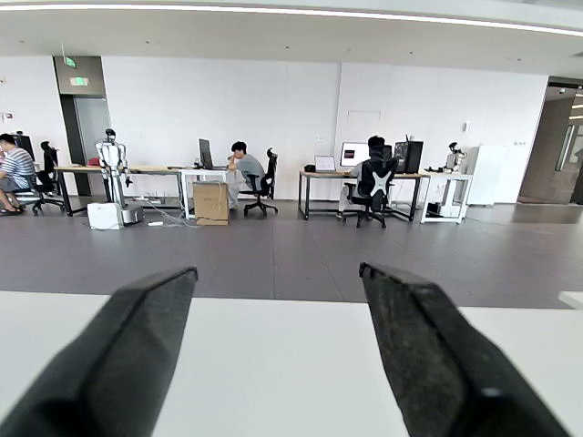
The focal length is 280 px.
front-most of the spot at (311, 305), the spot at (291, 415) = The spot at (291, 415).
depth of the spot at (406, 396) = 7.0 centimetres.
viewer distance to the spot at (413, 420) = 6.8 centimetres.
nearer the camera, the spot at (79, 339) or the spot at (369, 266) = The spot at (79, 339).
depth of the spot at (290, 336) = 32.8 centimetres.
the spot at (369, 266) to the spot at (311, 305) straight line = 30.2 centimetres.
